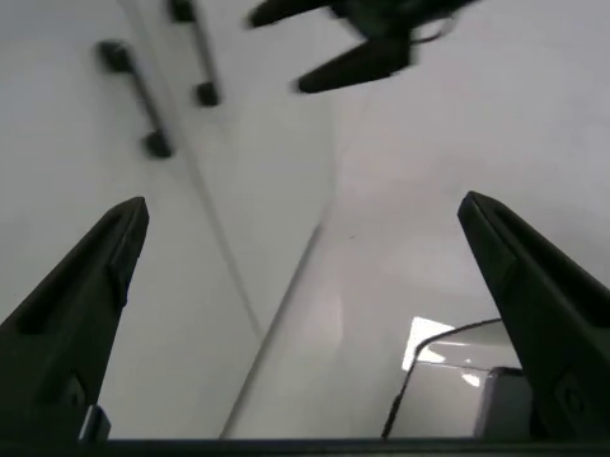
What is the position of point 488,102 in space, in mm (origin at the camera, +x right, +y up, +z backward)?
(507, 352, -1192)

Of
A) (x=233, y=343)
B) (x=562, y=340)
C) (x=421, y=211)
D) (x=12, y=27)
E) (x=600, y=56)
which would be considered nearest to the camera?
(x=562, y=340)

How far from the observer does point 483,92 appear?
3.990 ft

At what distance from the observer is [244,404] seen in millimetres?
778

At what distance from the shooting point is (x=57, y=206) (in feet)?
0.931

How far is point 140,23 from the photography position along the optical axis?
0.326m

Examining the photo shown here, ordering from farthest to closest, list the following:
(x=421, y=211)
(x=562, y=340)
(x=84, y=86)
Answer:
(x=421, y=211)
(x=84, y=86)
(x=562, y=340)

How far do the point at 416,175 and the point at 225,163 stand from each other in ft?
2.255

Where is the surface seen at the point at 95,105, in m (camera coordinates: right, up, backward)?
(-0.156, 0.091, -0.299)

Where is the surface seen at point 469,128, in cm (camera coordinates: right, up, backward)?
(43.6, 26.6, -114.1)

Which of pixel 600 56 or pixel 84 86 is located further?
pixel 600 56

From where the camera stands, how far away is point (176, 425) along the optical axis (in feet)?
1.641

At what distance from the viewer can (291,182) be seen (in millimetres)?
701

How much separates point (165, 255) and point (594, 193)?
0.999 m

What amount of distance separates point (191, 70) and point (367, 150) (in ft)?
2.572

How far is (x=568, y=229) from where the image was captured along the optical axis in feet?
3.111

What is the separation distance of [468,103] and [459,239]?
0.464 m

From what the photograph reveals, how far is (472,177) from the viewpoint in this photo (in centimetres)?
104.8

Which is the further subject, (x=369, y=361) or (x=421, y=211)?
(x=421, y=211)

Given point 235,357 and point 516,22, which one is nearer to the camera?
point 235,357

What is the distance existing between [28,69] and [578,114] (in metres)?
1.274

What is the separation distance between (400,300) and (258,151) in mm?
484

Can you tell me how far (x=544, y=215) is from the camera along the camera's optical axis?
97.4cm
